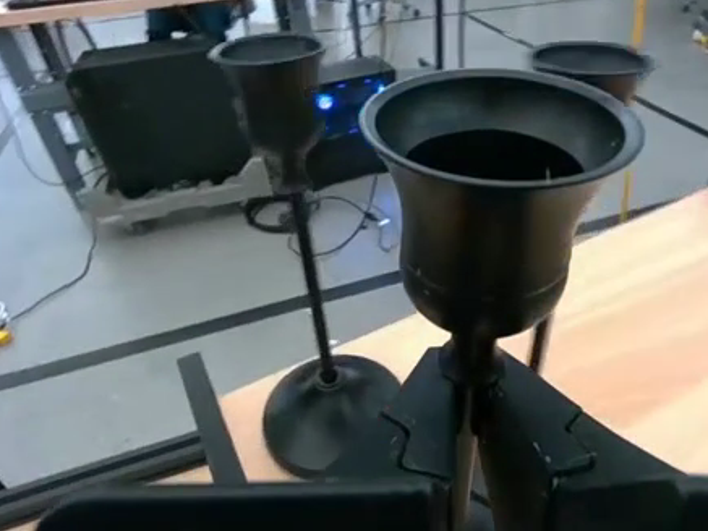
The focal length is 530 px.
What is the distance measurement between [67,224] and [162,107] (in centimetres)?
76.3

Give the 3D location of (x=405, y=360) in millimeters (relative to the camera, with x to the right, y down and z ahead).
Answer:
(28, 50, 275)

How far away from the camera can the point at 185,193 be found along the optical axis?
2317mm

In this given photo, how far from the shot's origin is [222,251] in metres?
2.182

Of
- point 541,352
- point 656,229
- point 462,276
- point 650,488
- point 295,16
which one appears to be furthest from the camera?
point 295,16

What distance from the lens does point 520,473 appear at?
0.067 metres

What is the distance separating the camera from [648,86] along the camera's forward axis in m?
3.267

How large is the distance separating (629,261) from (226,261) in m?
1.930

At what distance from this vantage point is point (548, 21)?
14.901 ft

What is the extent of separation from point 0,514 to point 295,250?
1.771 m

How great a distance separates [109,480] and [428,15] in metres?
4.477

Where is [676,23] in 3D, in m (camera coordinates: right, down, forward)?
(2.798, -2.111, 4.293)

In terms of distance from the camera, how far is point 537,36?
4174 millimetres

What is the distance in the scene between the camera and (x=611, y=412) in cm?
23.5

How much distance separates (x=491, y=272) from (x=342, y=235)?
83.22 inches

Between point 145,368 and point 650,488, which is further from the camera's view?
point 145,368

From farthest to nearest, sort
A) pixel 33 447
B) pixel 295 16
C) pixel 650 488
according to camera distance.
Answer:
1. pixel 295 16
2. pixel 33 447
3. pixel 650 488

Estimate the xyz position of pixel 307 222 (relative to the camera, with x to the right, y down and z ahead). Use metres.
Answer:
(-0.016, -0.015, 0.185)

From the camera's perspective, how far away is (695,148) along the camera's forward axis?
259.3 cm

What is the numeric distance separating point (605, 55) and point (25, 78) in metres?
2.667

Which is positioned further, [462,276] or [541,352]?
[541,352]

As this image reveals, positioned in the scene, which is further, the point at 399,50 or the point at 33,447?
the point at 399,50

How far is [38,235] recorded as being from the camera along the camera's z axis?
2.431 m
